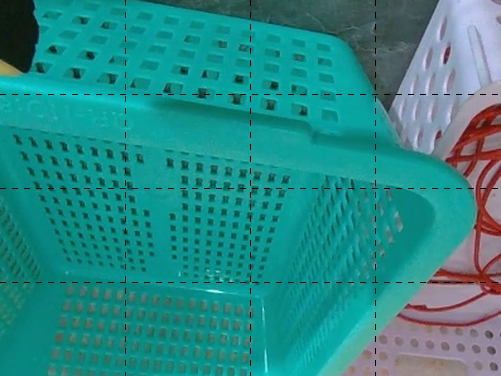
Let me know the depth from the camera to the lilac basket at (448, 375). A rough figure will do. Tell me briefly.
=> The lilac basket at (448, 375) sits 413 mm from the camera.
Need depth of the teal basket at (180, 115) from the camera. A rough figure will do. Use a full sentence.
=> The distance between the lens and the teal basket at (180, 115) is 136 mm.
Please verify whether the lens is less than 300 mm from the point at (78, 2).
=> yes
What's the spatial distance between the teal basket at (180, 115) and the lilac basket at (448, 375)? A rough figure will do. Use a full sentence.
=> distance from the teal basket at (180, 115) to the lilac basket at (448, 375) is roughly 385 mm
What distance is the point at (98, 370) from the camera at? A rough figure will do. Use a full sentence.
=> The image puts the point at (98, 370) at a depth of 414 mm.
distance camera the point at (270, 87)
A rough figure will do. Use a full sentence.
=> The point at (270, 87) has a depth from the camera of 183 mm.
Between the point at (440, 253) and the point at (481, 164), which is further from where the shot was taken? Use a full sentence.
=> Of the point at (481, 164) and the point at (440, 253), the one farther from the camera is the point at (481, 164).
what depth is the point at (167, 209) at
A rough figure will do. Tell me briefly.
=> The point at (167, 209) sits 350 mm from the camera.
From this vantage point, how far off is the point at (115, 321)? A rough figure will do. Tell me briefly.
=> The point at (115, 321) is at a depth of 432 mm.
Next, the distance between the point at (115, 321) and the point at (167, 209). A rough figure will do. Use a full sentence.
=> As the crow flies, the point at (115, 321) to the point at (167, 209) is 142 mm.
